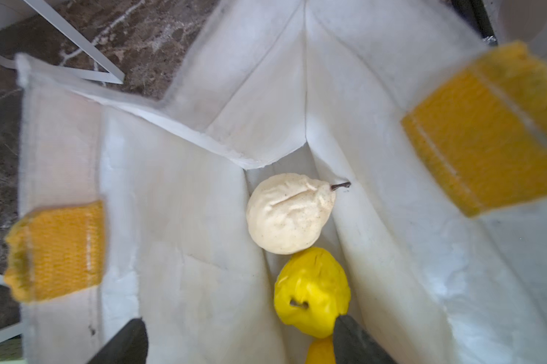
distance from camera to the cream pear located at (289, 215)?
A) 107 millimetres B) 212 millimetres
B

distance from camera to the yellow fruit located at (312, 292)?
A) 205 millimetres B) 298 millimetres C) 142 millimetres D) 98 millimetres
A

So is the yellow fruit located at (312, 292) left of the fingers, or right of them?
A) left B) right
B

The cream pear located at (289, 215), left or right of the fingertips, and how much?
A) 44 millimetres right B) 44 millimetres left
A

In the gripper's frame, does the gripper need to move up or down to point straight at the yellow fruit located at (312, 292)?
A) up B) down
B

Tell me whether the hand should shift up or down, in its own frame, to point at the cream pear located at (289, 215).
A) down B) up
A

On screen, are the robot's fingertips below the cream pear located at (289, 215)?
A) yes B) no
A

